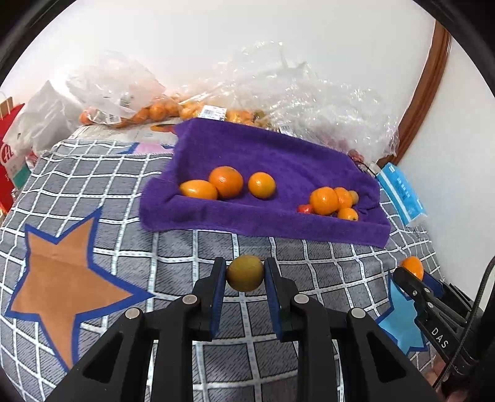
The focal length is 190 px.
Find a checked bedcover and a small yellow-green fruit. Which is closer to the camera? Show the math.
Checked bedcover: at (173, 247), depth ≈ 17.6 cm
Small yellow-green fruit: at (244, 273), depth ≈ 11.0 cm
Comparison: 11.0 < 17.6
Closer: small yellow-green fruit
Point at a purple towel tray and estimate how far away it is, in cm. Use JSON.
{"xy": [263, 223], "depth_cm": 19.9}
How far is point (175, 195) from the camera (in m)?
0.17
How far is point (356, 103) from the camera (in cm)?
25.3
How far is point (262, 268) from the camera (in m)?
0.11
